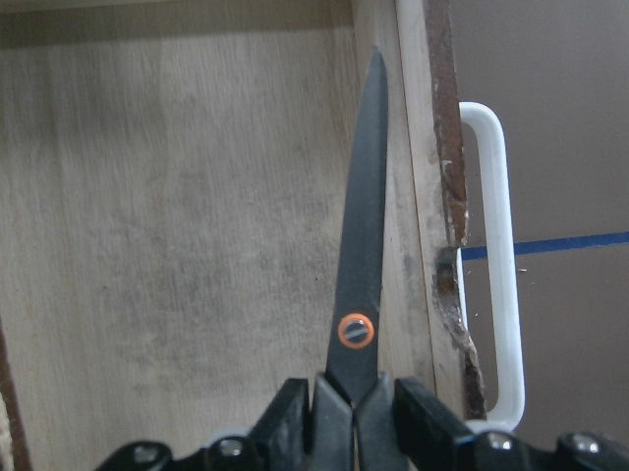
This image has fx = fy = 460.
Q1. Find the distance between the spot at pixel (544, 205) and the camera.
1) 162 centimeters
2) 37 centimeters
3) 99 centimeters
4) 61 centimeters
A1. 2

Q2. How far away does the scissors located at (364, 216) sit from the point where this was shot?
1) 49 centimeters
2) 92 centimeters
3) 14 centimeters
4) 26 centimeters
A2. 3

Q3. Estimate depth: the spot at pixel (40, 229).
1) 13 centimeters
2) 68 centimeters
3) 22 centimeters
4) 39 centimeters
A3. 3

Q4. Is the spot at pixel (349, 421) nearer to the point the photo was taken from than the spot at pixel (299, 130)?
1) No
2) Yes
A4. 2

